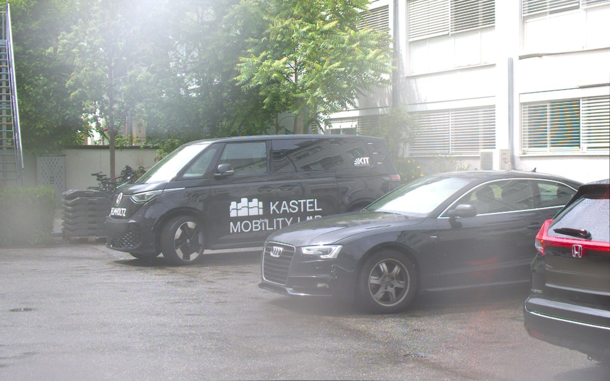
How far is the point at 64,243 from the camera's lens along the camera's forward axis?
19764 millimetres

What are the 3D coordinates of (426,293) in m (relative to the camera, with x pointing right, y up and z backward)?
(1.24, -1.07, -10.92)

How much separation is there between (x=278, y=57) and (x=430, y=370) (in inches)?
780

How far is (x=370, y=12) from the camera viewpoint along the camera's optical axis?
107ft

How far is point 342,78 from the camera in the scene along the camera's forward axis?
1041 inches

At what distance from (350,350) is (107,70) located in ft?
63.0

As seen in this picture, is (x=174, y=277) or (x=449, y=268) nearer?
(x=449, y=268)

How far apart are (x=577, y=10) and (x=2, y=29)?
16.3 meters

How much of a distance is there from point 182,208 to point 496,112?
41.9 feet

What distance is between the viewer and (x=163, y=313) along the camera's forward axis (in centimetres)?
1069

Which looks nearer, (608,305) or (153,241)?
(608,305)

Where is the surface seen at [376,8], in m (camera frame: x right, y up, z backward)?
(1.98, 4.80, -29.46)

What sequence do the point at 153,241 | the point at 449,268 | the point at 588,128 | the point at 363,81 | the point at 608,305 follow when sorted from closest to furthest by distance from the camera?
the point at 608,305 → the point at 449,268 → the point at 153,241 → the point at 588,128 → the point at 363,81

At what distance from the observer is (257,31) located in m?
28.0

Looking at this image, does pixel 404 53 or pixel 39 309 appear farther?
pixel 404 53

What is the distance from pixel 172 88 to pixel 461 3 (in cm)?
771

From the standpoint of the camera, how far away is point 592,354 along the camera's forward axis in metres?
6.90

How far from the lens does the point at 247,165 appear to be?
59.0ft

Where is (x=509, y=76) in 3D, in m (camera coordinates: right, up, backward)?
(4.89, 2.60, -25.82)

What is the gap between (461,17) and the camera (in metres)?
28.0

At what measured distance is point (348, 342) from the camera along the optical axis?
936 cm

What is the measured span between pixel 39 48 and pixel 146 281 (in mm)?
20060

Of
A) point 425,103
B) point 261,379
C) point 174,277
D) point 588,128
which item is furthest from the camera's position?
point 425,103
